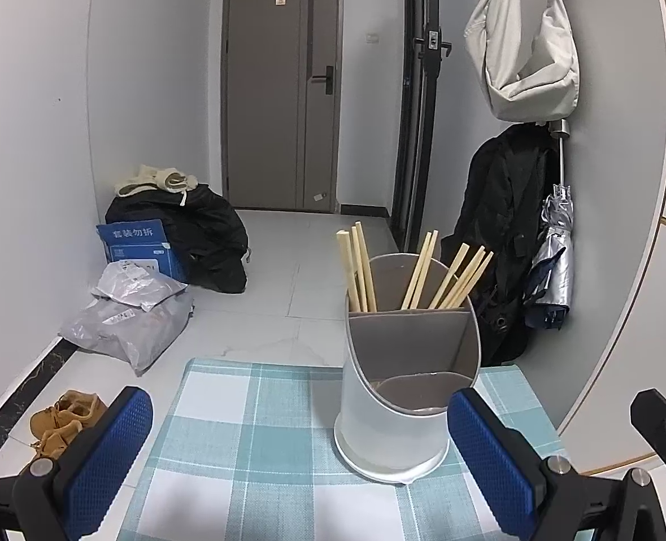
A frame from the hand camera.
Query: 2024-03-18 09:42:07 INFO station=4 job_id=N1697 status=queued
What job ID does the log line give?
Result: The job ID is N1697.
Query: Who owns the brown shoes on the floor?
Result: I can't tell from the photo who owns them.
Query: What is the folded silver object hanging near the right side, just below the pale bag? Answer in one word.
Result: Umbrella
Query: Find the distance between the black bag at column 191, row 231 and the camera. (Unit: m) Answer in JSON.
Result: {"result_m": 1.21}
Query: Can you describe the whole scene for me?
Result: A white and grey holder with wooden chopsticks stands on a teal and white checked cloth, between two blue gripper pads. Behind it is a tiled hallway leading to a closed door. Bags and a blue box sit on the floor at the left, and more things hang on the wall at the right.
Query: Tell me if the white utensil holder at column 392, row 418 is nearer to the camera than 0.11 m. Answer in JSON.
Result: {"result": false}
